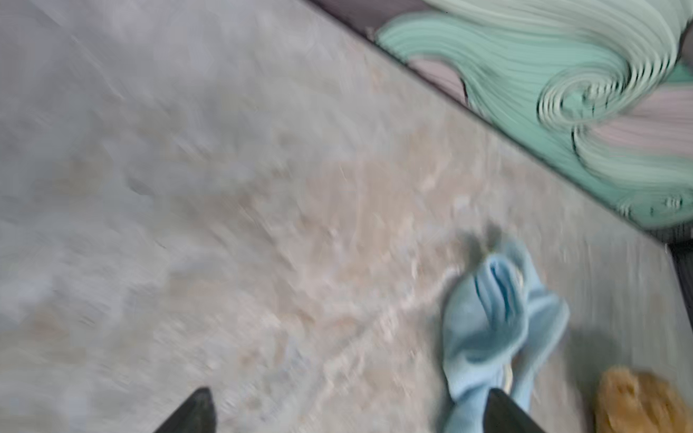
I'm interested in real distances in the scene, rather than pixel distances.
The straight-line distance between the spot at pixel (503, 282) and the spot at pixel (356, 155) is 17.9 centimetres.
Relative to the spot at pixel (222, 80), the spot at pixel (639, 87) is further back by 17.3 centimetres.
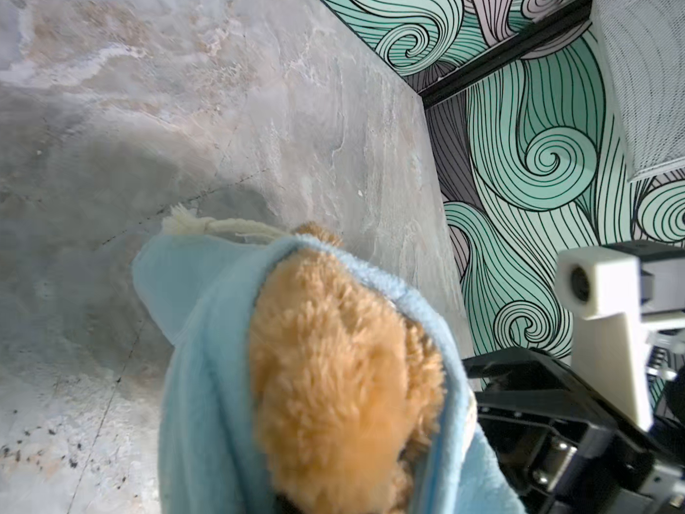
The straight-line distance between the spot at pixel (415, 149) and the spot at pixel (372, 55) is 16.6 centimetres.
